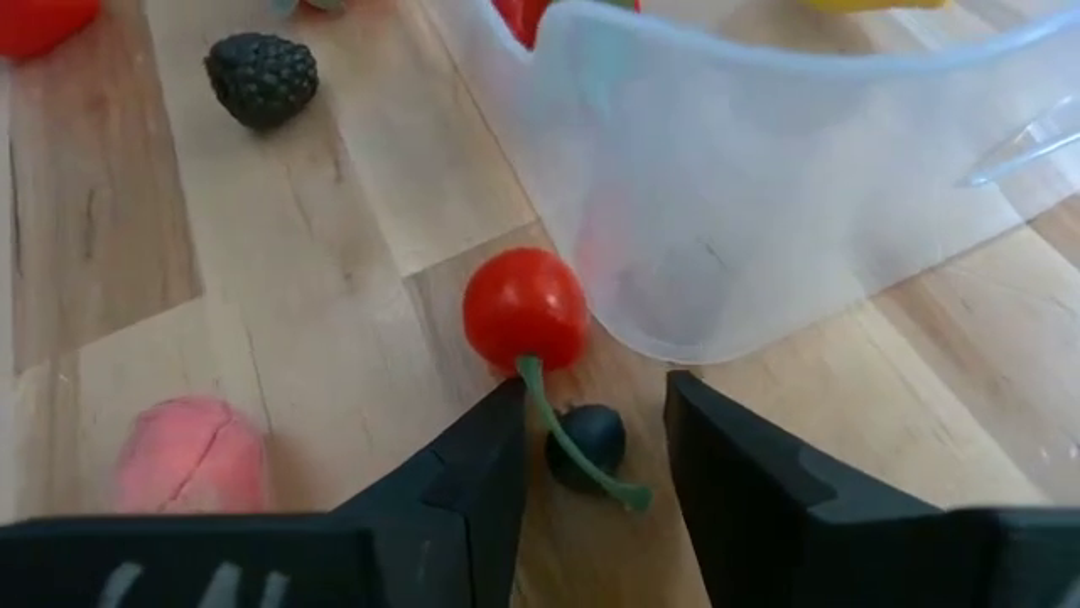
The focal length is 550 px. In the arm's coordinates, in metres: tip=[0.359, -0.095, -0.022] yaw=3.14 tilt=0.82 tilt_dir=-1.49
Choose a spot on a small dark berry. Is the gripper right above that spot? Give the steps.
Small dark berry: pixel (588, 434)
Going straight down, the gripper lands at: (601, 400)
Error right in the picture ~ -0.003 m
Error up in the picture ~ -0.007 m
Picture right, in the arm's axes = (cos(yaw), sin(yaw)) = (cos(3.14), sin(3.14)) = (-1.000, 0.002)
Picture up, in the arm's axes = (-sin(yaw), cos(yaw)) = (-0.002, -1.000)
Move = error right * picture right + error up * picture up = -0.003 * (-1.000, 0.002) + (-0.007) * (-0.002, -1.000) = (0.003, 0.007) m
Goal = tip + move = (0.359, -0.095) + (0.003, 0.007) = (0.362, -0.088) m
Distance to move = sqrt(0.003**2 + 0.007**2) = 0.008 m
Lined up (within 0.02 m)? 0.008 < 0.02, so yes
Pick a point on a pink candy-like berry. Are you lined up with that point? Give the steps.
Pink candy-like berry: pixel (191, 456)
Going straight down, the gripper lands at: (601, 400)
Error right in the picture ~ -0.068 m
Error up in the picture ~ -0.014 m
Picture right, in the arm's axes = (cos(yaw), sin(yaw)) = (cos(3.14), sin(3.14)) = (-1.000, 0.002)
Picture up, in the arm's axes = (-sin(yaw), cos(yaw)) = (-0.002, -1.000)
Move = error right * picture right + error up * picture up = -0.068 * (-1.000, 0.002) + (-0.014) * (-0.002, -1.000) = (0.068, 0.014) m
Goal = tip + move = (0.359, -0.095) + (0.068, 0.014) = (0.427, -0.081) m
Distance to move = sqrt(0.068**2 + 0.014**2) = 0.069 m
Lined up (within 0.02 m)? 0.069 >= 0.02, so no
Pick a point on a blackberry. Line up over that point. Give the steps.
Blackberry: pixel (262, 76)
Going straight down, the gripper lands at: (601, 400)
Error right in the picture ~ -0.083 m
Error up in the picture ~ 0.083 m
Picture right, in the arm's axes = (cos(yaw), sin(yaw)) = (cos(3.14), sin(3.14)) = (-1.000, 0.002)
Picture up, in the arm's axes = (-sin(yaw), cos(yaw)) = (-0.002, -1.000)
Move = error right * picture right + error up * picture up = -0.083 * (-1.000, 0.002) + 0.083 * (-0.002, -1.000) = (0.083, -0.083) m
Goal = tip + move = (0.359, -0.095) + (0.083, -0.083) = (0.442, -0.178) m
Distance to move = sqrt(0.083**2 + (-0.083)**2) = 0.117 m
Lined up to begin with (within 0.02 m)? 0.117 >= 0.02, so no
